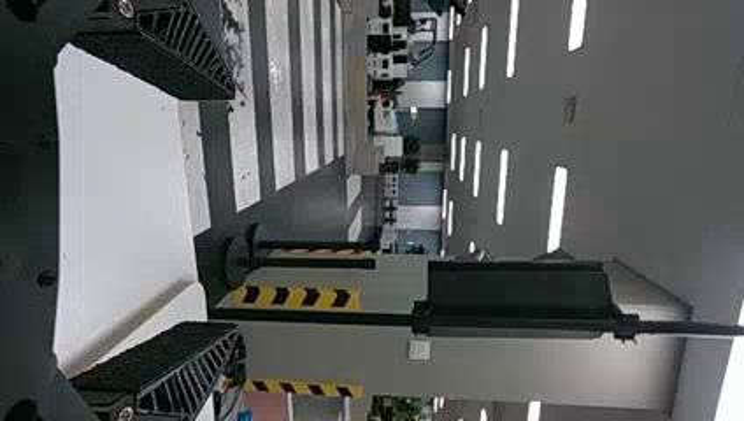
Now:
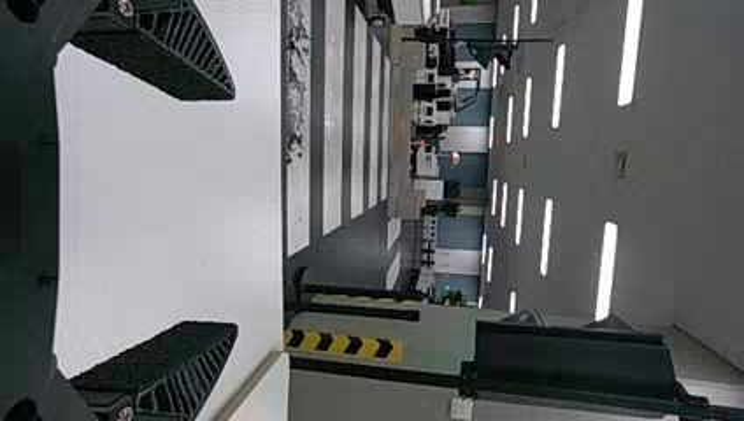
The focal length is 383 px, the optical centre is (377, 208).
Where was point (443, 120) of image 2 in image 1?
[399, 73]
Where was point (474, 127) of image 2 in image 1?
[432, 81]
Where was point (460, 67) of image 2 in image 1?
[416, 17]
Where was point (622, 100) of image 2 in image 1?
[572, 45]
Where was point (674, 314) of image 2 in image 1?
[617, 251]
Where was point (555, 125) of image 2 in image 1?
[510, 74]
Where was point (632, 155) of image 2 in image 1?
[581, 99]
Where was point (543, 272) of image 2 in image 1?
[499, 221]
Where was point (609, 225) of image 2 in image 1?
[559, 169]
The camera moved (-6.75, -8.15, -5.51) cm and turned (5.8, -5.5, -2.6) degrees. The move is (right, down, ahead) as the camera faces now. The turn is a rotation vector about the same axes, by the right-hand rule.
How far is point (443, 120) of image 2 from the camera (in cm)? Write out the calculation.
Match in image 1: (399, 73)
Lens distortion: small
Without the rotation = (399, 73) rotated by (-5.8, 5.5, 2.6) degrees = (440, 116)
Parallax in y = 116 − 120 = -4 px, too small to triangulate
Estimated depth ≈ 949.4 cm
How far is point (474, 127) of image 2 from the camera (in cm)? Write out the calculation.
Match in image 1: (432, 81)
Lens distortion: small
Without the rotation = (432, 81) rotated by (-5.8, 5.5, 2.6) degrees = (473, 124)
Parallax in y = 124 − 127 = -3 px, too small to triangulate
Estimated depth ≈ 1208.1 cm
